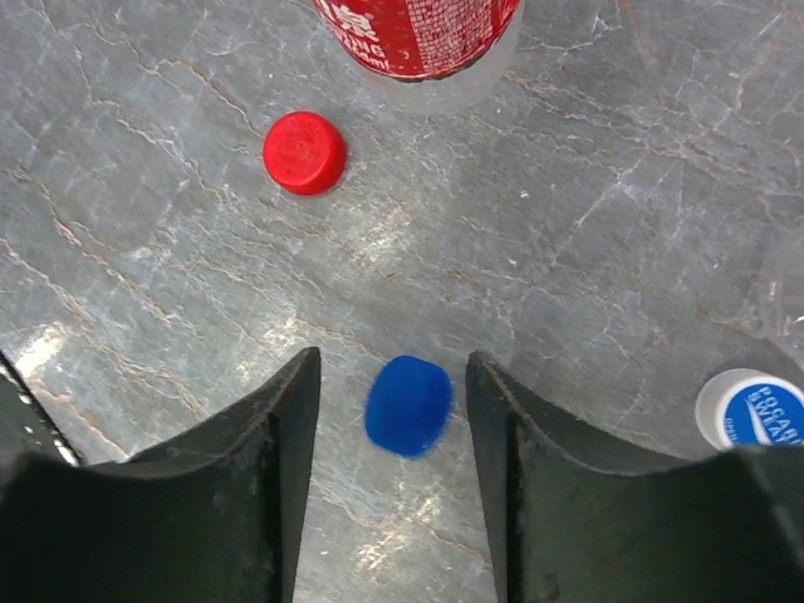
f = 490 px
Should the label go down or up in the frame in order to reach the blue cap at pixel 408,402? down
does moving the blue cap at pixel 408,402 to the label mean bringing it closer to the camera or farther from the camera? closer
